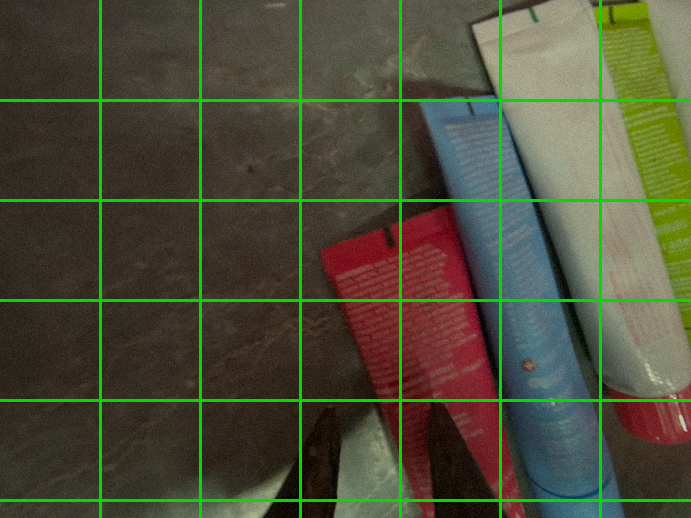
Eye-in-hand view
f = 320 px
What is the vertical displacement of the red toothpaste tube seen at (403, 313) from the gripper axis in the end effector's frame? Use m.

0.026 up

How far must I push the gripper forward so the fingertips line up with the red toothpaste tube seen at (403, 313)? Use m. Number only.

0.015

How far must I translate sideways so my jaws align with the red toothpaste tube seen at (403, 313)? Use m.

0.006 right

